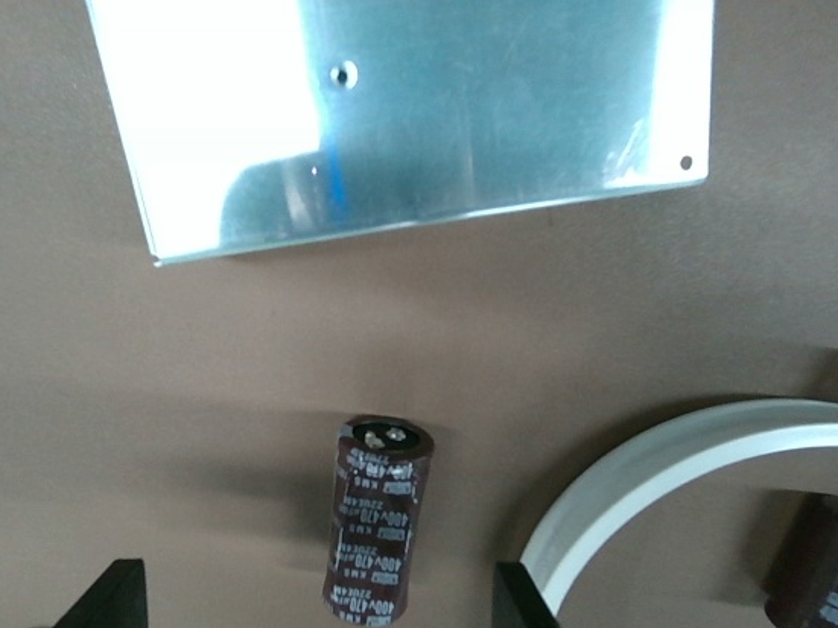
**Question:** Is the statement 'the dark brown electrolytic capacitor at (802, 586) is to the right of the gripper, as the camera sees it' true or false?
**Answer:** true

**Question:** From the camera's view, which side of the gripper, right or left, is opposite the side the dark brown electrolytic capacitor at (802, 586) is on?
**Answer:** left

